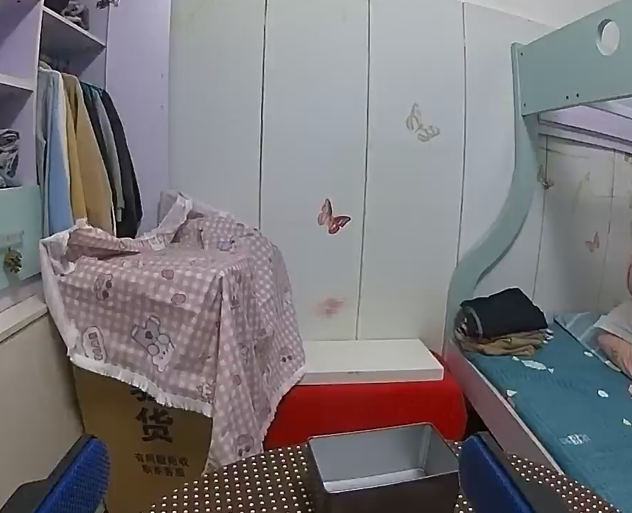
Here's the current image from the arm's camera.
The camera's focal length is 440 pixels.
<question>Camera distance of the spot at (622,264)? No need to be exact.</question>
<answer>about 179 cm</answer>
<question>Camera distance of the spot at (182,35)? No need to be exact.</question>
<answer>about 153 cm</answer>
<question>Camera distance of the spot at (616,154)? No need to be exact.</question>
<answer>about 170 cm</answer>
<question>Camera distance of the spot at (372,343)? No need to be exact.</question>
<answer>about 176 cm</answer>
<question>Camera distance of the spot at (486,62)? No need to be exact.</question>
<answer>about 162 cm</answer>
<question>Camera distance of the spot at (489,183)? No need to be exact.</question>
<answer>about 171 cm</answer>
